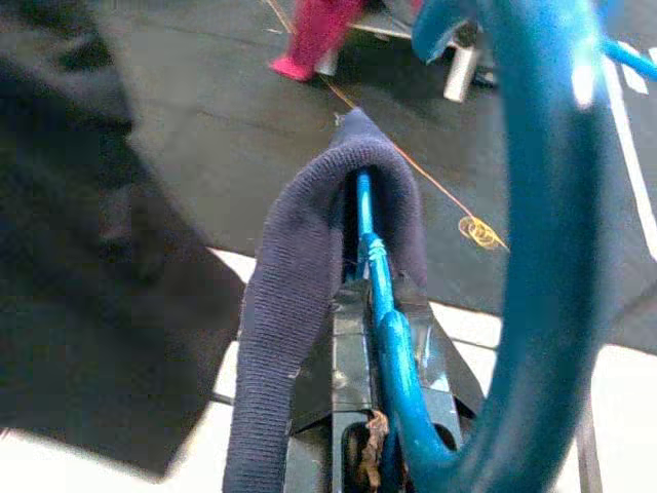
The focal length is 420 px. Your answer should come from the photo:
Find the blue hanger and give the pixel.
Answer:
(381, 339)

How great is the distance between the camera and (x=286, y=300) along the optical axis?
0.357 ft

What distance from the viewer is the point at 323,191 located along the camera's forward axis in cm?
11.8

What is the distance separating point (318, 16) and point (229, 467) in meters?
1.21

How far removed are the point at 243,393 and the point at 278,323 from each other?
0.02 metres

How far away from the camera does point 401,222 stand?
0.411 feet

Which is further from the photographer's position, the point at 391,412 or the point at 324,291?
the point at 324,291

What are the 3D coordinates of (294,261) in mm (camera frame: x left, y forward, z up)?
(9, 113, -5)

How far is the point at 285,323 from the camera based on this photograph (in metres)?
0.11

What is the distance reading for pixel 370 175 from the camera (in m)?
0.12

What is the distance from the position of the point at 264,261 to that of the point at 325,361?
0.164ft

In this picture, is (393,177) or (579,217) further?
(393,177)

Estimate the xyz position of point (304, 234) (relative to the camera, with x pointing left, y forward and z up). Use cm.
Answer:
(0.7, 11.5, 0.2)

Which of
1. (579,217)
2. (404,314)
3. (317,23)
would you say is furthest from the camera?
(317,23)

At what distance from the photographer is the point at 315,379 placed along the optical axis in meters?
0.07

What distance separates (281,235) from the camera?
0.377 ft

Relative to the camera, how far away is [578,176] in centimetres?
5.0

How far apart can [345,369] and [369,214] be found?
54mm
